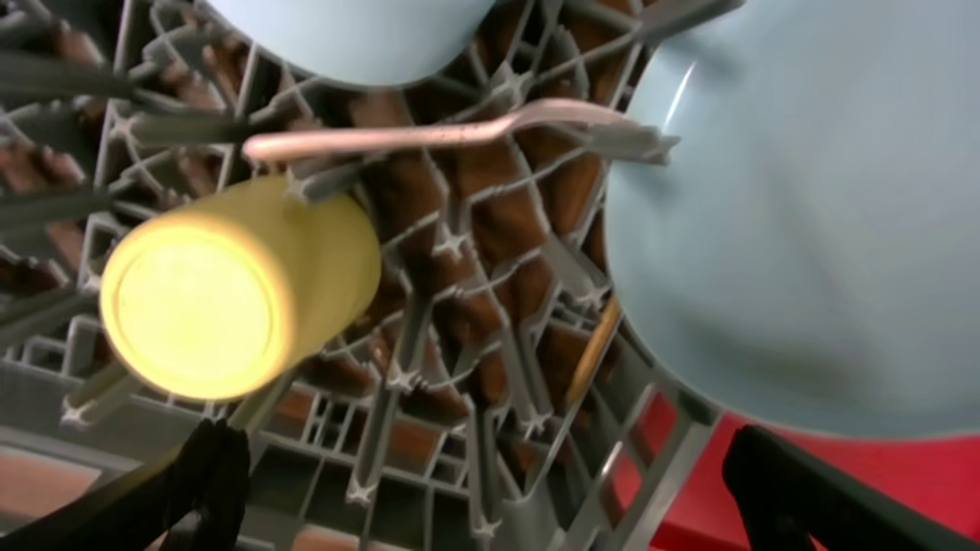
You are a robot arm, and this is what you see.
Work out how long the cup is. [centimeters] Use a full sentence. The real-world length of the cup comes to approximately 9.9 centimeters.
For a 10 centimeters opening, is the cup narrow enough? yes
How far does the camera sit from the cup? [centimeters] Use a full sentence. Seen from the camera, the cup lies at a depth of 13.6 centimeters.
